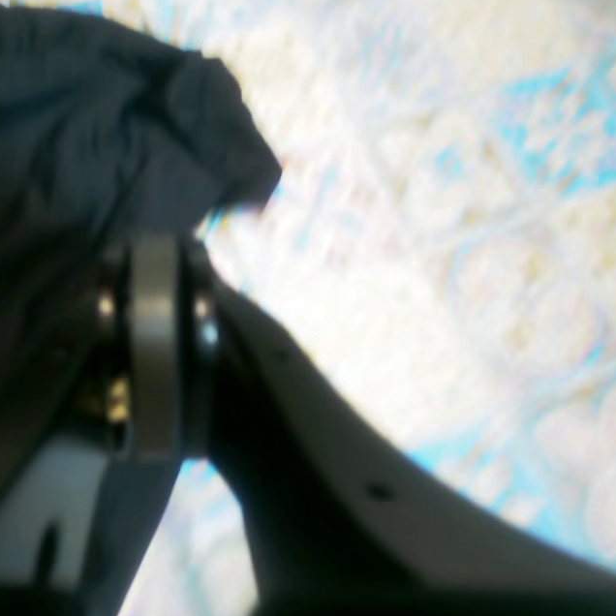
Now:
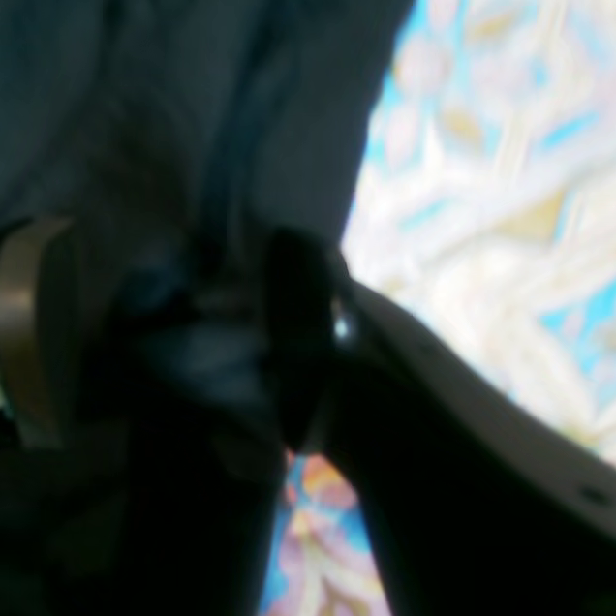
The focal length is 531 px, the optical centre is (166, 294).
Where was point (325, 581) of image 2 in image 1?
out of view
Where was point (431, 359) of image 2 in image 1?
on the gripper
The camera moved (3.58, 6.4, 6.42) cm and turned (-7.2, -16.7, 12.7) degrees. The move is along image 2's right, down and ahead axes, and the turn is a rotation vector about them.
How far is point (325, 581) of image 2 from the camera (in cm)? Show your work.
In image 1: out of view, so can't triangulate
Estimated depth ≈ 13.6 cm
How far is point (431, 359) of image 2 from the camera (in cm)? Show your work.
In image 1: it moves with the camera, so can't triangulate
Estimated depth ≈ 7.3 cm
